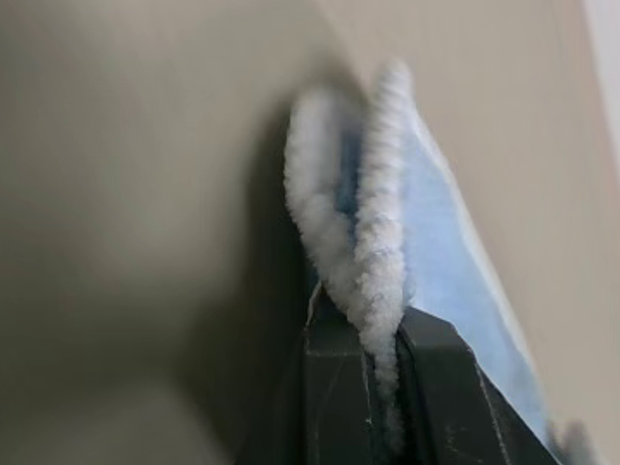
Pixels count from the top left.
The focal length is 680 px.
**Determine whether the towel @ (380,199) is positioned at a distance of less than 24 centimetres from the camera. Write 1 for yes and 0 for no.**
1

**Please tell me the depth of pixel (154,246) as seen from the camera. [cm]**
9.1

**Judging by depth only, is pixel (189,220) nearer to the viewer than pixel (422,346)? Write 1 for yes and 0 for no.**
0

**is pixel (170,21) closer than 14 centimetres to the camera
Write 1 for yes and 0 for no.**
1

